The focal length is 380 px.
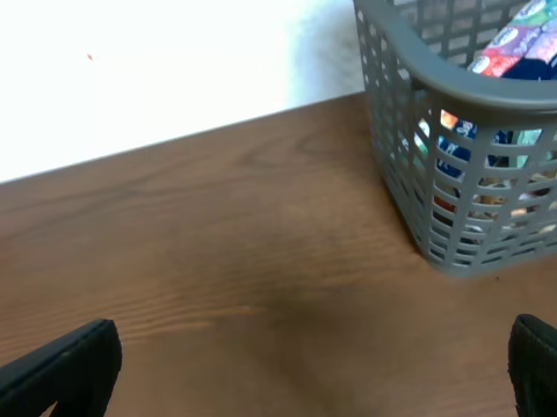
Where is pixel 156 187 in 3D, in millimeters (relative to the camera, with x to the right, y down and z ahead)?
(-188, -33, 590)

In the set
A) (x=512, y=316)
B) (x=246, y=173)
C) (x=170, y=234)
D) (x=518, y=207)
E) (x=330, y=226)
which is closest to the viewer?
(x=518, y=207)

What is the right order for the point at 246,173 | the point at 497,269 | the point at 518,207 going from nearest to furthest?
the point at 518,207, the point at 497,269, the point at 246,173

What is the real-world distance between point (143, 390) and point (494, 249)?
384 mm

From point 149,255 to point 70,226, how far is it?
152 millimetres

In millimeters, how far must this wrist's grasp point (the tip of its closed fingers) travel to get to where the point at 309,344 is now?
320

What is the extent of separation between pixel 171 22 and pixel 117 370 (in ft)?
1.74

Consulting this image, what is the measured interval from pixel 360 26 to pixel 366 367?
0.33 metres

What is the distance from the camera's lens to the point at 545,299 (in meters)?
0.38

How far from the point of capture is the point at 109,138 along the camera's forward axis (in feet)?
2.09

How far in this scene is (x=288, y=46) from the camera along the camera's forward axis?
0.57m

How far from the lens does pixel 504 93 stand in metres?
0.19

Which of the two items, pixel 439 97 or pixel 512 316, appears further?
pixel 512 316

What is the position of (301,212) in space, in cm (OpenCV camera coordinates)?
(3.1, 0.6, 50.8)

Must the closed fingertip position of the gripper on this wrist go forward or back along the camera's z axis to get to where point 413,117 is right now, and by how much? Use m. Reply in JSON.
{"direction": "forward", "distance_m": 0.185}

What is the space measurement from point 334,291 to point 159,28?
1.373 ft

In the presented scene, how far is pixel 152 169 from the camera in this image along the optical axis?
61.7 cm

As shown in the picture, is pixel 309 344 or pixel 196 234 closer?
pixel 309 344

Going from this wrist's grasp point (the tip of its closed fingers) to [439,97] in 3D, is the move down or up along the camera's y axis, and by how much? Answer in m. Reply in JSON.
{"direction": "up", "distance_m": 0.101}

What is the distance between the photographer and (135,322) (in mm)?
448

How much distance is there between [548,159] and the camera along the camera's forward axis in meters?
0.24

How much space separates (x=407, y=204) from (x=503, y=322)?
0.15m

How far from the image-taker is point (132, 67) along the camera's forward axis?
21.83 inches

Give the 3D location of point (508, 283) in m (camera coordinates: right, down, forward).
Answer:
(0.250, 0.081, 0.394)

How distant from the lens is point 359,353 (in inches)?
14.91

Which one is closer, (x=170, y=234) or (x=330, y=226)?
(x=330, y=226)

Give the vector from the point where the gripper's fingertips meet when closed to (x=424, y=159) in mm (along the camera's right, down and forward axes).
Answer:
(111, -73, 197)
